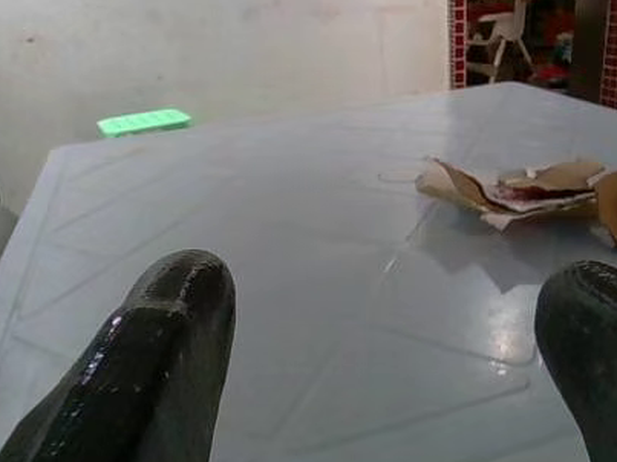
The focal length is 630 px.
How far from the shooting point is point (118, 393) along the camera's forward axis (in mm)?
65

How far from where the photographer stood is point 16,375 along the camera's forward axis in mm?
363

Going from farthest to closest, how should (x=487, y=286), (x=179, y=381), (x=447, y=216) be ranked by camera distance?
(x=447, y=216) > (x=487, y=286) > (x=179, y=381)

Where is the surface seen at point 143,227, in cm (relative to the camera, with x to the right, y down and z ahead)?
(-15.1, -0.3, 57.6)

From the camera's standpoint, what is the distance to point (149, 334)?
7.4 cm

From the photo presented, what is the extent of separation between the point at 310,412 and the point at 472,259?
19.3 cm

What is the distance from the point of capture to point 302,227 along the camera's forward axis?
53.0cm

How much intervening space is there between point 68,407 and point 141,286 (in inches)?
1.06

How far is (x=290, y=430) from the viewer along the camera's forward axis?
11.45 inches

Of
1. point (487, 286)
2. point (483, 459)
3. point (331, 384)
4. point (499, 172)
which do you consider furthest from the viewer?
point (499, 172)

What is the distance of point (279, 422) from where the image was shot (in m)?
0.30

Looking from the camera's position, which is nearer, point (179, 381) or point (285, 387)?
point (179, 381)

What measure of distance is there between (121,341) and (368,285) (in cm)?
35.2

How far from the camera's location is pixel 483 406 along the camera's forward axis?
29.3 cm

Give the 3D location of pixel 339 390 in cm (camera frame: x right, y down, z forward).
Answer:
(1.6, 8.2, 31.5)

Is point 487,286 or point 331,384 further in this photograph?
point 487,286

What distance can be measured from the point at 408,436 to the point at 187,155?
646 mm

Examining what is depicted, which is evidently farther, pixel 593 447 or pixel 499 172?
pixel 499 172

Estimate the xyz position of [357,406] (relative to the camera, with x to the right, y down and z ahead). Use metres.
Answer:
(0.024, 0.086, 0.302)

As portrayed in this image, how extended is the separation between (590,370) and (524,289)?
0.32 metres

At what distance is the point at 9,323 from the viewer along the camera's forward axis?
0.42 meters

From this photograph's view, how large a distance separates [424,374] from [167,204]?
0.39 metres

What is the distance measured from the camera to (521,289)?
39.3cm
